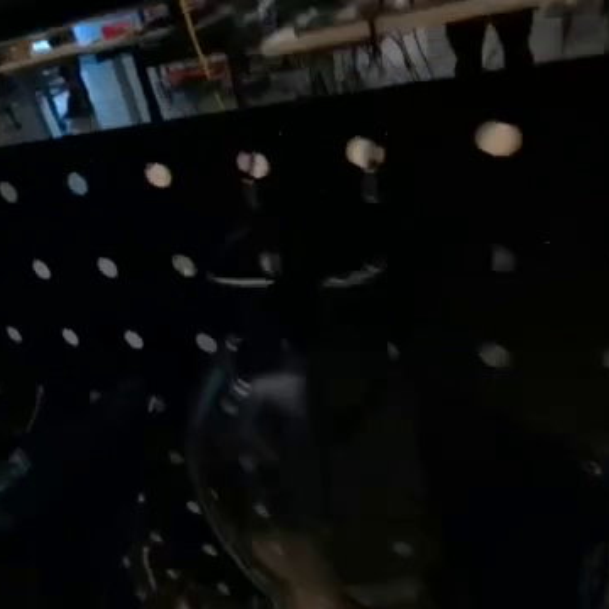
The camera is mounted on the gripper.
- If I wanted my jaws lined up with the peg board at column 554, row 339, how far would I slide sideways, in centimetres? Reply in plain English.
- Centering the tool tip on the peg board at column 554, row 339 calls for a sideways translation of 8.0 cm right.
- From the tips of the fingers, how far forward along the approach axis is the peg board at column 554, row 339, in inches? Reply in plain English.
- The remaining forward travel before the fingers are even with the peg board at column 554, row 339 is 1.7 in.
